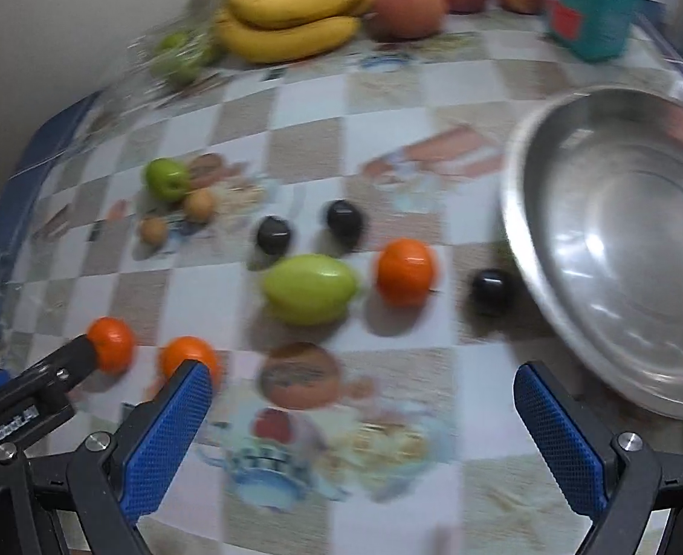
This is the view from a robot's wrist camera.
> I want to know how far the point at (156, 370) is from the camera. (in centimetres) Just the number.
23.0
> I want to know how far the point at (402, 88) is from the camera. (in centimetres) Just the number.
27.6
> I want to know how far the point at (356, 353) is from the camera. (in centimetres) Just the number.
20.2
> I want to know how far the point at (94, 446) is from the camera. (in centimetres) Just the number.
6.5
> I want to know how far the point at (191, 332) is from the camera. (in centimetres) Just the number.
23.6
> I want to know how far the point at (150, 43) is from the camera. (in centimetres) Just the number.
42.2
